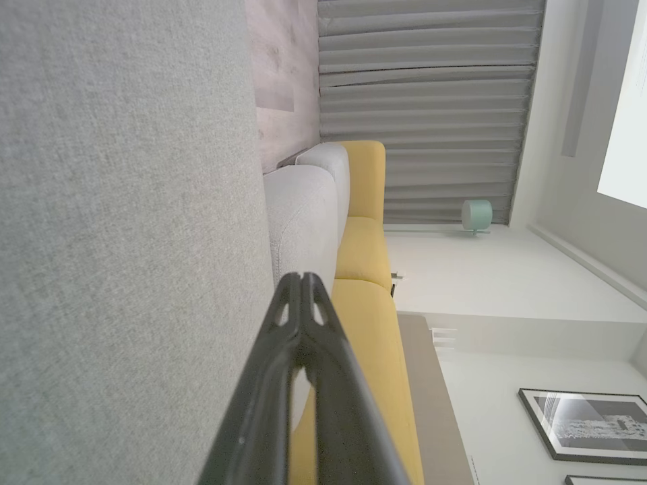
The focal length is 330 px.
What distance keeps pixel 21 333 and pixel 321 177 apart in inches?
49.98

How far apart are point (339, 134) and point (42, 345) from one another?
365.9 centimetres

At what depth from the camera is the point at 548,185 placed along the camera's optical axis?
11.220ft

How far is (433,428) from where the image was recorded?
4.124 ft

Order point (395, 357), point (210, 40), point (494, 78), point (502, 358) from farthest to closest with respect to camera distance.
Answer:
point (494, 78) → point (502, 358) → point (395, 357) → point (210, 40)

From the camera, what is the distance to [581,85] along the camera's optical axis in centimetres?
296.9

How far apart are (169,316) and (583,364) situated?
8.335ft

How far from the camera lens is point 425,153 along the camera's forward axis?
11.590 feet

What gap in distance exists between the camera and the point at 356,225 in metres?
2.613

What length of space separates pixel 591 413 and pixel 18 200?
228.6cm

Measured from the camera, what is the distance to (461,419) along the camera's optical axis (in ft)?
5.323

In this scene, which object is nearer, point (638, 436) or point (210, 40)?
point (210, 40)

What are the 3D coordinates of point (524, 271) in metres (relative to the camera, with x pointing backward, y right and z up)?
(-2.567, 1.513, -0.223)

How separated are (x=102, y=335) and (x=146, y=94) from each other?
0.405 feet

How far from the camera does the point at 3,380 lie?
0.094 m

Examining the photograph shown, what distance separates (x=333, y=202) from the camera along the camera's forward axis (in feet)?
4.553

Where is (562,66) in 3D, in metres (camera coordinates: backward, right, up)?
(-3.093, 2.146, 1.588)

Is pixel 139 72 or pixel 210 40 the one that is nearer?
pixel 139 72

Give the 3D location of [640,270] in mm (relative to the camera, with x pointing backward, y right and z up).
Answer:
(-2299, 2151, -190)

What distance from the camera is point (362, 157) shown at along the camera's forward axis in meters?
2.807

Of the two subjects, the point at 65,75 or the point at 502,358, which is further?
the point at 502,358

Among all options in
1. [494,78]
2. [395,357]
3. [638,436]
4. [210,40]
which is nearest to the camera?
[210,40]

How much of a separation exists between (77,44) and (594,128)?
364.7 cm
